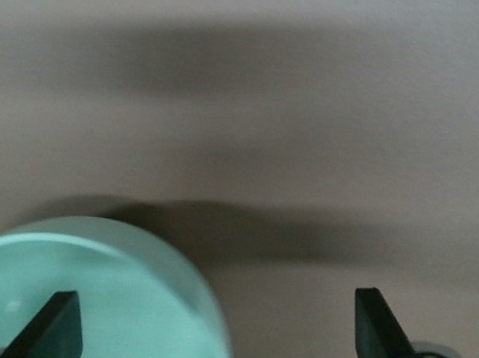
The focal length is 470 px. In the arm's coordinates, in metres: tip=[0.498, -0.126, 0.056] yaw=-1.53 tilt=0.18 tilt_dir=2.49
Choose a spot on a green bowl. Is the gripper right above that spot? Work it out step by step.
Green bowl: at (157, 353)
Going straight down, the gripper lands at: (240, 222)
Gap right in the picture: about -0.042 m
Gap up in the picture: about -0.069 m
Picture right, in the arm's axes = (cos(yaw), sin(yaw)) = (cos(-1.53), sin(-1.53)) = (0.041, -0.999)
Picture up, in the arm's axes = (-sin(yaw), cos(yaw)) = (0.999, 0.041)
Move = gap right * picture right + gap up * picture up = -0.042 * (0.041, -0.999) + (-0.069) * (0.999, 0.041) = (-0.071, 0.039) m
Goal = tip + move = (0.498, -0.126) + (-0.071, 0.039) = (0.427, -0.087) m
Length of the move = sqrt((-0.071)^2 + 0.039^2) = 0.081 m
Lined up (within 0.02 m)? 0.081 >= 0.02, so no
